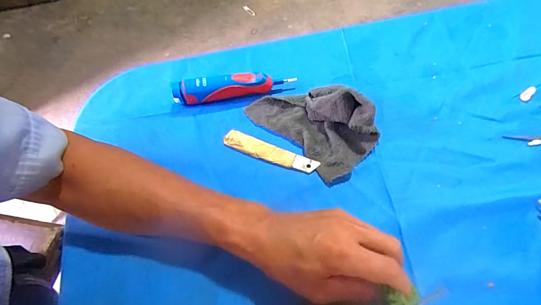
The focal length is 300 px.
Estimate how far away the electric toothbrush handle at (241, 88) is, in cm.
40.3
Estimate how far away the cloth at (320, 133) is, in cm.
37.0
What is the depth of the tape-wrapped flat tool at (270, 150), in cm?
37.6
